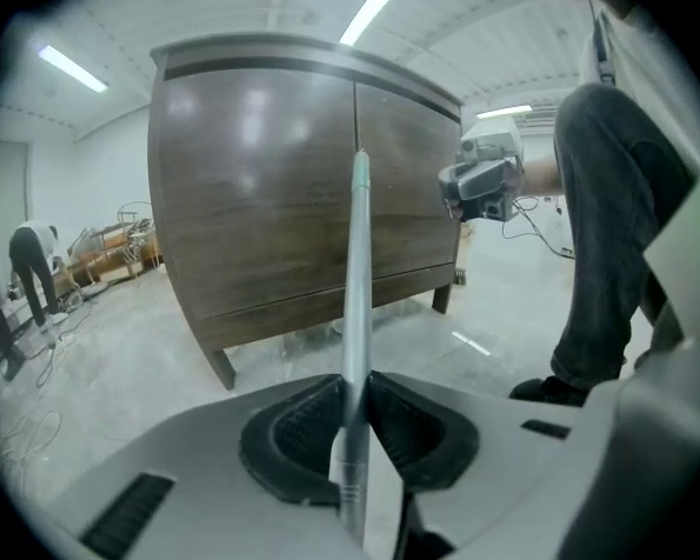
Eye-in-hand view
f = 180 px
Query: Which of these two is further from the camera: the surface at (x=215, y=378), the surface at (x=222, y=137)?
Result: surface at (x=215, y=378)
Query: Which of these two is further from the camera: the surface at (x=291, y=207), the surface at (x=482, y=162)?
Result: surface at (x=291, y=207)
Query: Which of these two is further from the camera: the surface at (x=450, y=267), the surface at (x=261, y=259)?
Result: surface at (x=450, y=267)
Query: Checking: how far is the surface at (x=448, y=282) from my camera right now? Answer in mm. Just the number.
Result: 589
